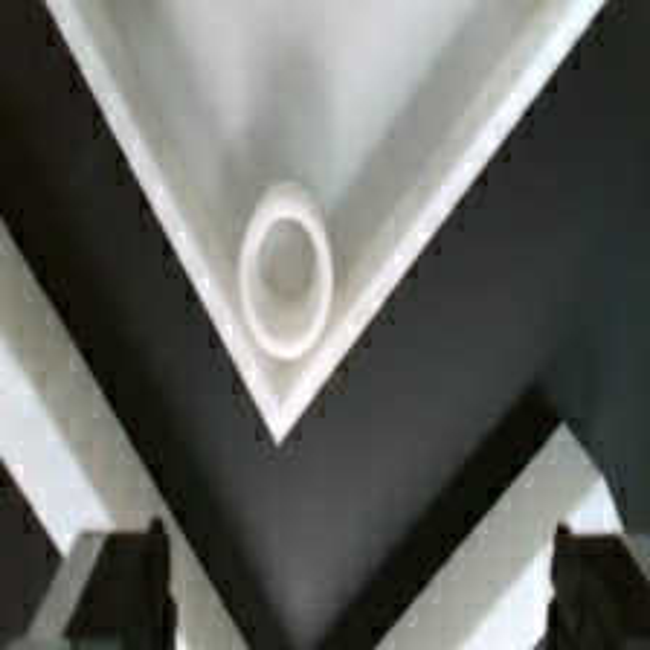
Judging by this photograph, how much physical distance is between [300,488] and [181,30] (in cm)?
11.4

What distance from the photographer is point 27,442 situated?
0.541 feet

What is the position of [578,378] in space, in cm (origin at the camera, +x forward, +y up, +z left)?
(19.8, -1.4, -10.7)

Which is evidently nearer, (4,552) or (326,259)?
(326,259)

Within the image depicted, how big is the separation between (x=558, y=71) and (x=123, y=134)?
159mm

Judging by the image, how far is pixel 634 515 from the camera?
21.1cm

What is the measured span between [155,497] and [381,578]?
101mm

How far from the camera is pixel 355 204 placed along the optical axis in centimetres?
18.2

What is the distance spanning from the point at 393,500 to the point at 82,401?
12.8 centimetres

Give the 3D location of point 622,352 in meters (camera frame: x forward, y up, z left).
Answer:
(0.197, -0.008, -0.125)

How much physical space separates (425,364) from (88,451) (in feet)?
0.43

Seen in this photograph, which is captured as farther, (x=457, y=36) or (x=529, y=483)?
(x=529, y=483)

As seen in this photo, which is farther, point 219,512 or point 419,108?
point 219,512

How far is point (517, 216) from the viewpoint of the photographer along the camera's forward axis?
0.19m

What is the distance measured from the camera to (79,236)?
17.9cm

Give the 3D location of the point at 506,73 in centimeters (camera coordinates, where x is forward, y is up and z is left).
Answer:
(16.6, 5.0, -6.4)

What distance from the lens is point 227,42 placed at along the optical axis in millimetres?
170

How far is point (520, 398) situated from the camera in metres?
0.20

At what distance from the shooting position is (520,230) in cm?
18.7

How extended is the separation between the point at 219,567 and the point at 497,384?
13.0 cm

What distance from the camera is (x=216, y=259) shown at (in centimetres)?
17.0
